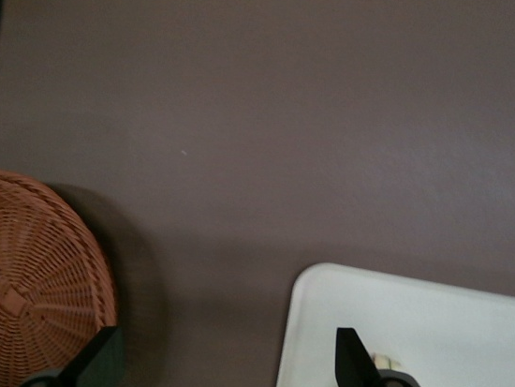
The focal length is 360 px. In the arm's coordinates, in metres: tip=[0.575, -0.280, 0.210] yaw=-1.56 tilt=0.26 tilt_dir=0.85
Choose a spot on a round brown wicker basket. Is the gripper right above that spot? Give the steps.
Round brown wicker basket: pixel (35, 283)
Where the gripper would land: (285, 268)
Gap right in the picture ≈ -0.274 m
Gap up in the picture ≈ -0.019 m
Picture right, in the arm's axes = (cos(yaw), sin(yaw)) = (cos(-1.56), sin(-1.56)) = (0.011, -1.000)
Picture up, in the arm's axes = (-sin(yaw), cos(yaw)) = (1.000, 0.011)
Move = gap right × picture right + gap up × picture up = -0.274 × (0.011, -1.000) + (-0.019) × (1.000, 0.011) = (-0.022, 0.274) m
New position = tip + move = (0.575, -0.280) + (-0.022, 0.274) = (0.553, -0.006) m
Distance to move = √((-0.022)² + 0.274²) = 0.275 m
Lined up (within 0.02 m)? 0.275 ≥ 0.02, so no
